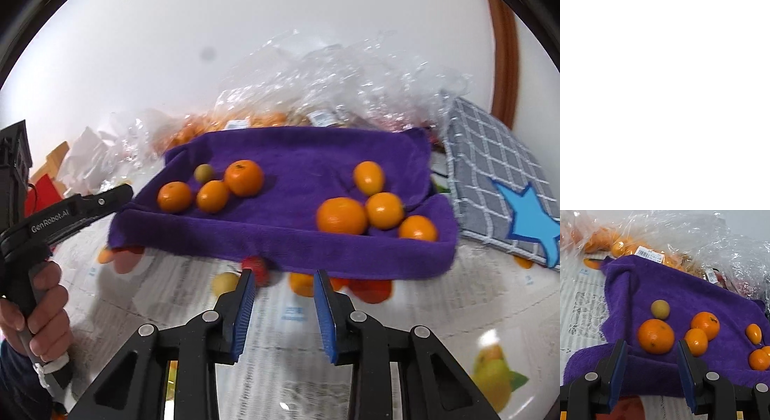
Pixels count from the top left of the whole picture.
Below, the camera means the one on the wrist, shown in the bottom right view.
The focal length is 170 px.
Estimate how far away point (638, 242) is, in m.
0.35
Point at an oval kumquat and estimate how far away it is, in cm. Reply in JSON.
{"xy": [753, 334], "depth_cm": 27.7}
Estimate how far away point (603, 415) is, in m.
0.12
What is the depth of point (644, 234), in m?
0.35
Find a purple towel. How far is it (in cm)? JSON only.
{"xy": [681, 287], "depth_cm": 32.0}
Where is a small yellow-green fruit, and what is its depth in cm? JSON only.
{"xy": [660, 310], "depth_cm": 22.6}
